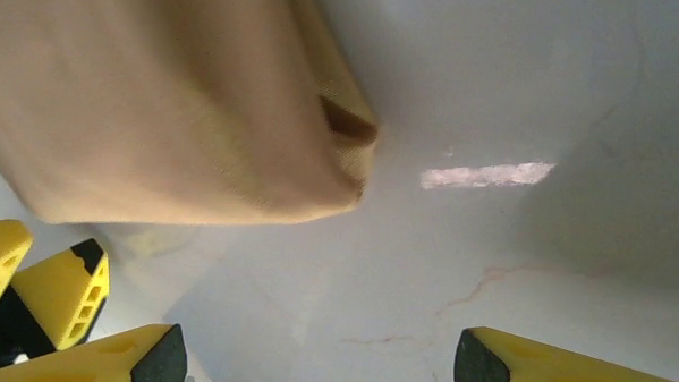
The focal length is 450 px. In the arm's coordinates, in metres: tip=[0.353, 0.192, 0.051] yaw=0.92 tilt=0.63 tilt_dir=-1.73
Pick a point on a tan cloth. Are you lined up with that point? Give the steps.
Tan cloth: pixel (186, 33)
Where the gripper would land if it went straight down: (395, 237)
Gap right in the image ≈ -0.042 m
Gap up in the image ≈ 0.052 m
Image right, in the arm's axes = (cos(yaw), sin(yaw)) = (cos(0.92), sin(0.92)) = (0.606, 0.796)
Image up, in the arm's axes = (-sin(yaw), cos(yaw)) = (-0.796, 0.606)
Move = gap right × image right + gap up × image up = -0.042 × (0.606, 0.796) + 0.052 × (-0.796, 0.606) = (-0.067, -0.002) m
Target = tip + move = (0.353, 0.192) + (-0.067, -0.002) = (0.286, 0.190) m
Length of the move = √((-0.067)² + (-0.002)²) = 0.067 m
Lined up (within 0.02 m)? 0.067 ≥ 0.02, so no
